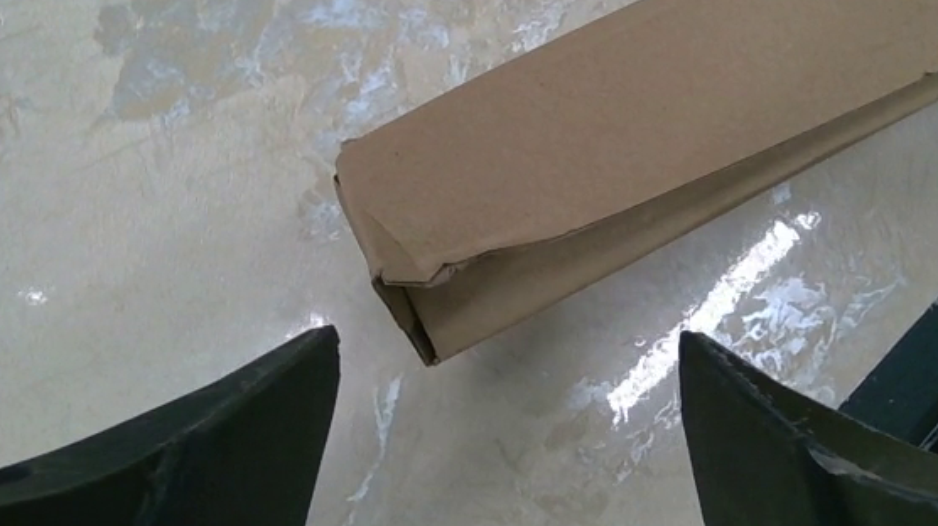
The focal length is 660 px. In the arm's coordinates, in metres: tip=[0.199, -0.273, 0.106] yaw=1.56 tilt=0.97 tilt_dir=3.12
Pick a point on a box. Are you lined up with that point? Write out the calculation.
Box: at (574, 159)
Going straight down, the gripper lands at: (506, 343)
Offset right in the picture ≈ 0.016 m
Offset up in the picture ≈ 0.041 m
Picture right, in the arm's axes = (cos(yaw), sin(yaw)) = (cos(1.56), sin(1.56)) = (0.011, 1.000)
Picture up, in the arm's axes = (-sin(yaw), cos(yaw)) = (-1.000, 0.011)
Move = offset right * picture right + offset up * picture up = 0.016 * (0.011, 1.000) + 0.041 * (-1.000, 0.011) = (-0.041, 0.016) m
Target = tip + move = (0.199, -0.273) + (-0.041, 0.016) = (0.158, -0.257) m
Distance to move = sqrt((-0.041)^2 + 0.016^2) = 0.044 m
Lined up (within 0.02 m)? 0.044 >= 0.02, so no
